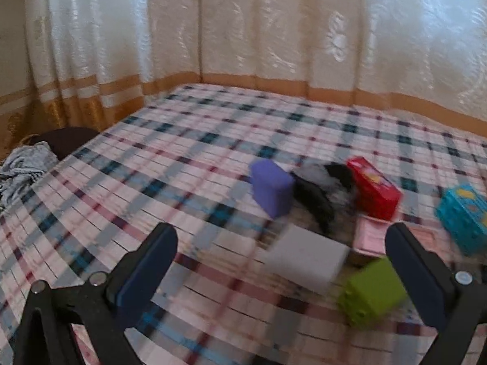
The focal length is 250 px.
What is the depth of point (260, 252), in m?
0.181
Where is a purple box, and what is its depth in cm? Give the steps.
Pixel: (272, 188)
Edge pixels: (252, 163), (290, 209)
Size in the image = √((290 - 252)² + (209 - 163)²) = 60 px
True size ≈ 5.0 cm
Distance = focal length × true size / size in the image = 250 × 5.0 / 60 = 20.8 cm
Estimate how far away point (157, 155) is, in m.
0.282
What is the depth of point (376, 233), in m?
0.176
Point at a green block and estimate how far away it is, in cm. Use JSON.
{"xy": [372, 291], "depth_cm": 12.1}
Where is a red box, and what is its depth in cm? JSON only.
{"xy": [374, 188], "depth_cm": 19.8}
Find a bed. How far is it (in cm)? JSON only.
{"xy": [214, 136], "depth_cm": 32.6}
